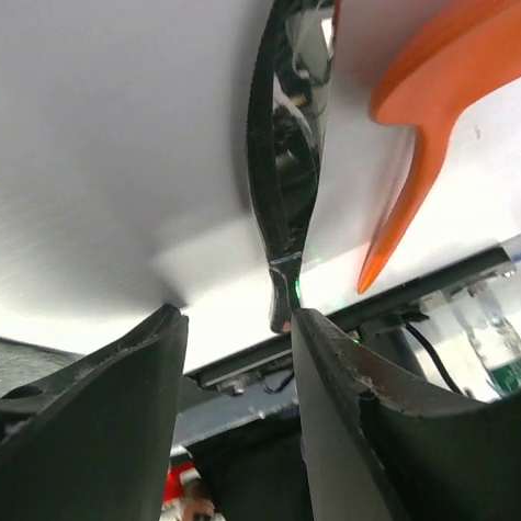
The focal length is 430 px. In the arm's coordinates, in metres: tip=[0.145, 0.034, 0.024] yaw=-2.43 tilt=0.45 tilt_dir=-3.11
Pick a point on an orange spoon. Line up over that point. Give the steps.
Orange spoon: at (480, 44)
Where the gripper would land: (229, 290)
Gap right in the picture ≈ 0.045 m
Gap up in the picture ≈ 0.095 m
Picture right, in the arm's axes = (cos(yaw), sin(yaw)) = (cos(-2.43), sin(-2.43)) = (-0.757, -0.653)
Picture up, in the arm's axes = (-sin(yaw), cos(yaw)) = (0.653, -0.757)
Move = gap right * picture right + gap up * picture up = 0.045 * (-0.757, -0.653) + 0.095 * (0.653, -0.757) = (0.028, -0.101) m
Target = tip + move = (0.145, 0.034) + (0.028, -0.101) = (0.173, -0.067) m
Distance to move = sqrt(0.028^2 + (-0.101)^2) = 0.105 m
Lined up already (within 0.02 m)? 0.105 >= 0.02, so no
